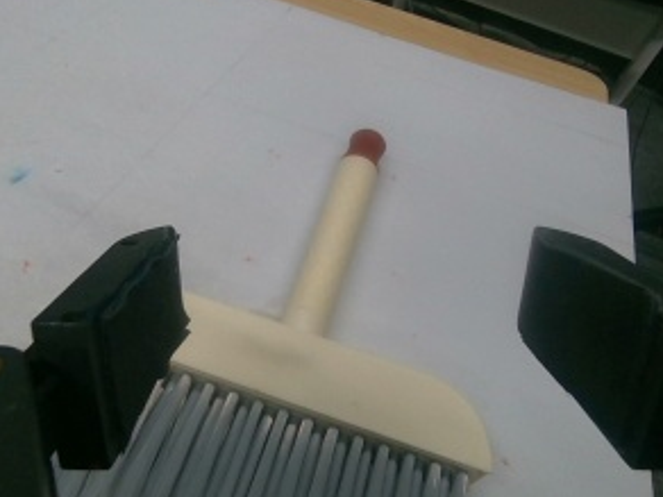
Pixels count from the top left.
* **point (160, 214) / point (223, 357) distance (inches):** 3.7
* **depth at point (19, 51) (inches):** 12.5
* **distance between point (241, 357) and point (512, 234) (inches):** 6.8
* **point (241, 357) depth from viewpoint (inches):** 7.8
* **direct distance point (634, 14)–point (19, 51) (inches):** 65.0
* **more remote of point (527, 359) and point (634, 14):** point (634, 14)
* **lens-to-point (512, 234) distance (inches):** 11.3
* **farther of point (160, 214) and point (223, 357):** point (160, 214)
